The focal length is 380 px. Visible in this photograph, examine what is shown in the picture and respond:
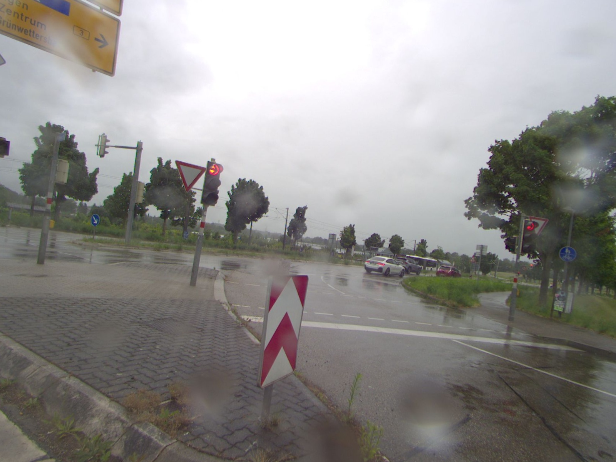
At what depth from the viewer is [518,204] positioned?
17469mm

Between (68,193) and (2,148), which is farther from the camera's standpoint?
(68,193)

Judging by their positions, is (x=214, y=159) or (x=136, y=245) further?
(x=136, y=245)

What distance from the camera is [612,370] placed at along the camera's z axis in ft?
25.1

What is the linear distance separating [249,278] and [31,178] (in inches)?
1218

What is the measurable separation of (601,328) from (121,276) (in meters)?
15.6

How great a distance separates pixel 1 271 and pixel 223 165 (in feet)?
17.9

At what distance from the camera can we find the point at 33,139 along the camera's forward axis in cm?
3699

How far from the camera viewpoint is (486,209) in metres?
20.4

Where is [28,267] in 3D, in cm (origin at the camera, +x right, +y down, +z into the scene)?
(-691, 88, 934)

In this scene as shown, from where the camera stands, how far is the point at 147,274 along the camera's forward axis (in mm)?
11416

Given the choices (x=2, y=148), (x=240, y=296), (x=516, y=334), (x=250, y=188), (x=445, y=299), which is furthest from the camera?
(x=250, y=188)

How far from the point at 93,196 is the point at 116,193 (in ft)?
57.9

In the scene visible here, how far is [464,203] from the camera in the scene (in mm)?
21043

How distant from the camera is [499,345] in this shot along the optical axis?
339 inches

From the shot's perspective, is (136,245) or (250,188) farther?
(250,188)

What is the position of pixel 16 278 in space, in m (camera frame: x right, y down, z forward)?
(-5.87, 0.93, 7.61)

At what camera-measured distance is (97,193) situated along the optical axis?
128 ft

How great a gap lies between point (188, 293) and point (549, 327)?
11363mm

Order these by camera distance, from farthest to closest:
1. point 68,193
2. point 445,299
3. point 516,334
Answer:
point 68,193 → point 445,299 → point 516,334

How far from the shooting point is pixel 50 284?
761 centimetres

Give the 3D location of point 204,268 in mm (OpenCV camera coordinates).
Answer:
(-3890, 1367, 14182)

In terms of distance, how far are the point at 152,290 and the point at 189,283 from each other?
5.81 feet
